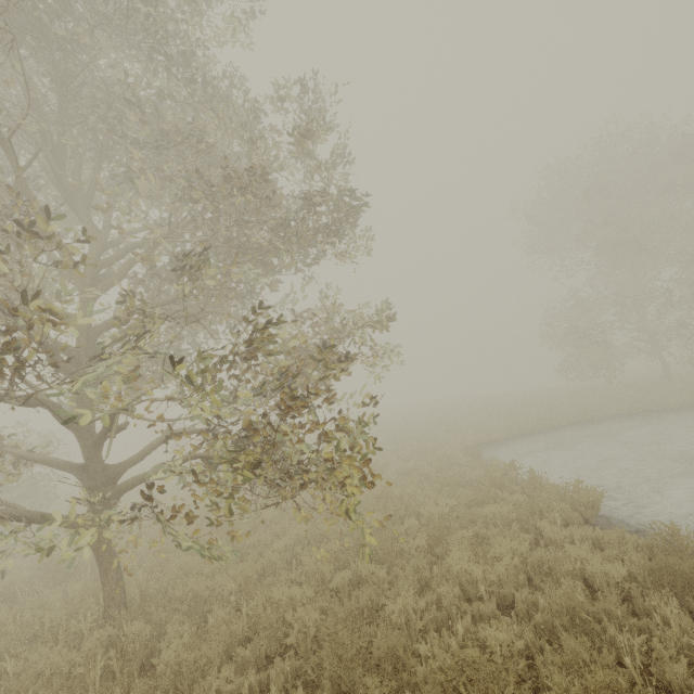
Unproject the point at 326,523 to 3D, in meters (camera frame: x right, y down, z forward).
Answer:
(-0.28, 2.48, 4.89)

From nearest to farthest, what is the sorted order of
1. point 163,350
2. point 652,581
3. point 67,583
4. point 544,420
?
point 163,350 < point 652,581 < point 67,583 < point 544,420

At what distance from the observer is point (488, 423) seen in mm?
19000

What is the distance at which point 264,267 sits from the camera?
308 inches

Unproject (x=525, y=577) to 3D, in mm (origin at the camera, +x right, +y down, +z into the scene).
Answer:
(2833, 3660, 5512)

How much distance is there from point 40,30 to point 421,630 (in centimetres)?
1178

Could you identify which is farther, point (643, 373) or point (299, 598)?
point (643, 373)

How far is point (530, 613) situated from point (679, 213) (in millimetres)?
22985

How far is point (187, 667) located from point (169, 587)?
2.80 metres

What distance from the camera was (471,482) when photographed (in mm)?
11117

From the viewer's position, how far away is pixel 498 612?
4789mm

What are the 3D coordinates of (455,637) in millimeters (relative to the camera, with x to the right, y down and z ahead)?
(1389, 3696, 4422)

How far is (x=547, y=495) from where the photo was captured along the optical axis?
7965 mm

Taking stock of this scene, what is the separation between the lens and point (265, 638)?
5090mm

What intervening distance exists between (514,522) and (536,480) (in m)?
2.27

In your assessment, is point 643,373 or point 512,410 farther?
point 643,373

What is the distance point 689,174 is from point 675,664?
25.6 m

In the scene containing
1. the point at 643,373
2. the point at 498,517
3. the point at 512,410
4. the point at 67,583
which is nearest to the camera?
the point at 498,517

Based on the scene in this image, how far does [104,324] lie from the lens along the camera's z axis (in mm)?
6707

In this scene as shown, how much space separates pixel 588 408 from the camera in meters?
18.7

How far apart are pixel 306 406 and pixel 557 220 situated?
2922 cm

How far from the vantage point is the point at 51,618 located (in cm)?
668

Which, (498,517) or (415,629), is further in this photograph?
(498,517)
